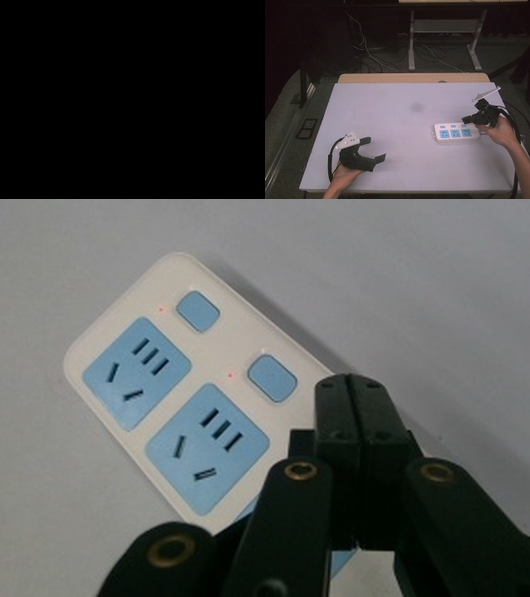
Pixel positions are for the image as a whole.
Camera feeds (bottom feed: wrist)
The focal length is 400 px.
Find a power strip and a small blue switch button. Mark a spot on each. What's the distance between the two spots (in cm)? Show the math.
Power strip: pixel (179, 405), depth ≈ 14.4 cm
Small blue switch button: pixel (272, 378), depth ≈ 14.1 cm
Difference across the image ≈ 3.5 cm
Depth difference = 14.4 - 14.1 = 0.3 cm
Distance = sqrt(difference across the image^2 + depth difference^2) = sqrt(3.5^2 + 0.3^2) = 3.5 cm
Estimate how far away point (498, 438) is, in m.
0.149
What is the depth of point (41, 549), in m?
0.167
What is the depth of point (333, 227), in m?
0.189
